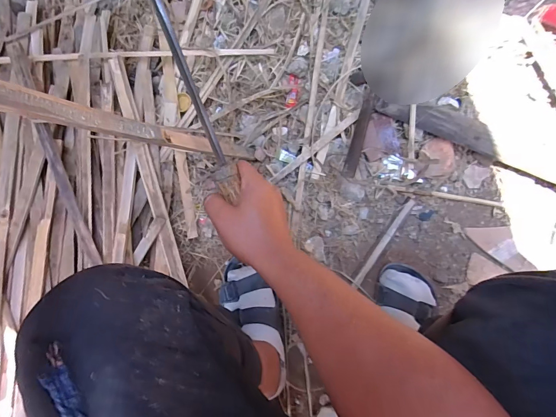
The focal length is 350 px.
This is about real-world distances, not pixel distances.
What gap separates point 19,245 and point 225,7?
614 millimetres

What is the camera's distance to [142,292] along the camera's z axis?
1.058 ft

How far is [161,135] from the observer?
15.78 inches

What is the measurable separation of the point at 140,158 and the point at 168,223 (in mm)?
134

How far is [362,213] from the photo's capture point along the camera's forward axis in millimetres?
667

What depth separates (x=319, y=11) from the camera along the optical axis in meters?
0.685

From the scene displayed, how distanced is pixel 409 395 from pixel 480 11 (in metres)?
0.655

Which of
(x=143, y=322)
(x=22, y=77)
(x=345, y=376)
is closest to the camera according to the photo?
(x=345, y=376)

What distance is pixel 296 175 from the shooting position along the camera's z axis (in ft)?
2.224

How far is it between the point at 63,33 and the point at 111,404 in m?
0.764

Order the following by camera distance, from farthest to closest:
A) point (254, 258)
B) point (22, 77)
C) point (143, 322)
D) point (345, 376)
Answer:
point (22, 77) > point (254, 258) > point (143, 322) > point (345, 376)

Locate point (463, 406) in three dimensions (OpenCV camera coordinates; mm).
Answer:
(126, 135, 242)

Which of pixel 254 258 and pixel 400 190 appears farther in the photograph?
pixel 400 190

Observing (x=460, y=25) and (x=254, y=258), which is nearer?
(x=254, y=258)

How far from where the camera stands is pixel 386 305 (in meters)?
0.615

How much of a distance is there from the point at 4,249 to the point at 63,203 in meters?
0.129

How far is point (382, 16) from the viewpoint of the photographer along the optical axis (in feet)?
2.187

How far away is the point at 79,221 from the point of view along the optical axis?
1.995 feet

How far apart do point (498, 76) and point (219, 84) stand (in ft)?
1.742

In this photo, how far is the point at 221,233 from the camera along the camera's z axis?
37.3 cm

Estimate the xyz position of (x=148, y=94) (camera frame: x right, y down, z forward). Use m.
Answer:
(-0.254, -0.224, 0.665)

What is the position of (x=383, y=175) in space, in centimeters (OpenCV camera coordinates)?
(19.6, -6.2, 65.7)

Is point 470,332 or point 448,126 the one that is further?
point 448,126
